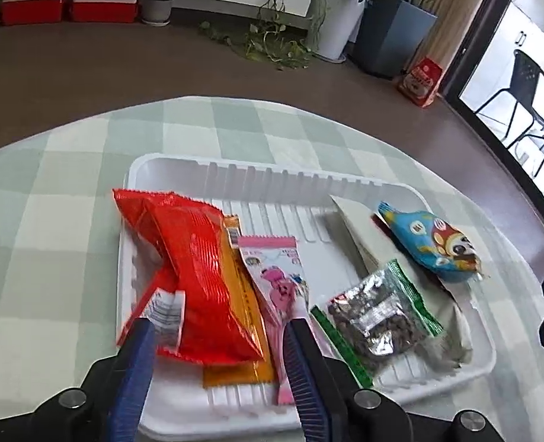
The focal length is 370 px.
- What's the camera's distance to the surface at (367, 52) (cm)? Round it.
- ~224 centimeters
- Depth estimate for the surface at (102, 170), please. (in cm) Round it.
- ~28 centimeters
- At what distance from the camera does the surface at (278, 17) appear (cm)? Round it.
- ~194 centimeters
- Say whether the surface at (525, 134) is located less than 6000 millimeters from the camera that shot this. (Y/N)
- Y
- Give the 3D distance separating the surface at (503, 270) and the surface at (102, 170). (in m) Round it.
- ~0.46 meters
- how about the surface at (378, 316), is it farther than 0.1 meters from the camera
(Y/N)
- Y
